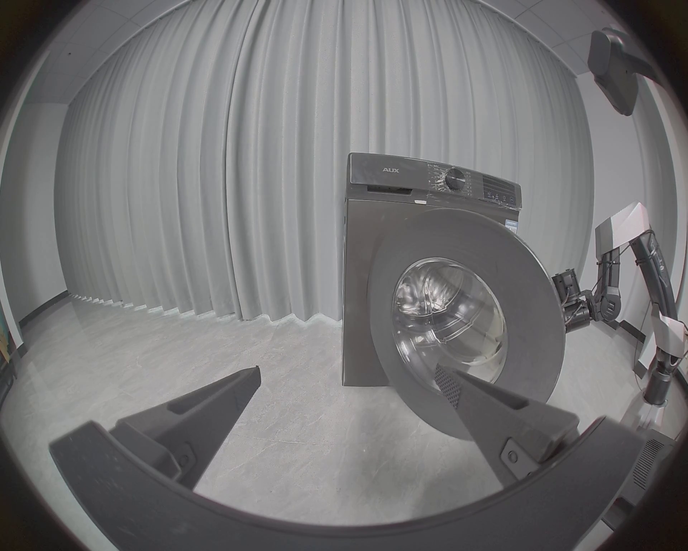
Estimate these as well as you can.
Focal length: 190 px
The actual distance between the spot at pixel [335, 445] and the spot at pixel [217, 357] is close to 73cm.
Of the spot at pixel [361, 445] and the spot at pixel [217, 357], the camera is farther from the spot at pixel [217, 357].
The depth of the spot at pixel [409, 438] is 50cm.
